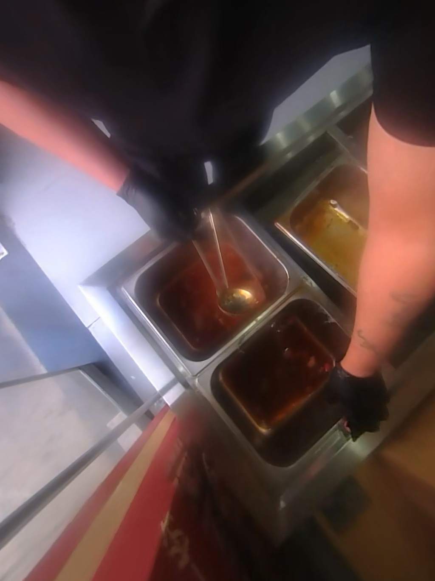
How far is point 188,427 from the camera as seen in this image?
66.7 cm

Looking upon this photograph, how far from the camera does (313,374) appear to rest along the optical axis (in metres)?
0.667

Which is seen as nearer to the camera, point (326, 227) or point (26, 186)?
point (326, 227)

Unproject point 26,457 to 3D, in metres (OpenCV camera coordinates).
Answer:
(-0.834, 0.728, 1.138)

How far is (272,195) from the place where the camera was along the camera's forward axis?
2.406 feet

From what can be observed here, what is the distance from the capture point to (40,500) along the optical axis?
0.268 m

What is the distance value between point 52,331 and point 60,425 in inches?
21.80

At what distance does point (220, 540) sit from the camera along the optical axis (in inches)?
17.89

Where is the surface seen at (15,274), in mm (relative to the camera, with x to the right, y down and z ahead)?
(-1139, -90, 1467)

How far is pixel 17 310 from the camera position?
141.8 centimetres

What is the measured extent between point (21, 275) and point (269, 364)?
4.958ft

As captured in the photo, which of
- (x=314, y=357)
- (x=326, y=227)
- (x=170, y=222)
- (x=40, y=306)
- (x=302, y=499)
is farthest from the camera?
(x=40, y=306)

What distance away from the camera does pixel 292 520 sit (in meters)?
0.489

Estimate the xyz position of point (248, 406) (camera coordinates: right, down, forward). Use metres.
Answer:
(0.075, 0.281, 0.633)

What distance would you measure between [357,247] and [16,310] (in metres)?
1.655

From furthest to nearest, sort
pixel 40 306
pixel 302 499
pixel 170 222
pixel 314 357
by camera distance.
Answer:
pixel 40 306, pixel 314 357, pixel 302 499, pixel 170 222

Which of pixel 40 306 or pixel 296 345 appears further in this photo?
pixel 40 306

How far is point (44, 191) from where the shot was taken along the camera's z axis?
1.754m

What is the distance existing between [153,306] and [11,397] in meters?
1.043

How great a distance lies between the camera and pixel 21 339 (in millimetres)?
1346

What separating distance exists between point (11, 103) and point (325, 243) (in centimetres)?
71.7

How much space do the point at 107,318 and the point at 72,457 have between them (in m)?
0.952

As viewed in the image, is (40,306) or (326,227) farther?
(40,306)
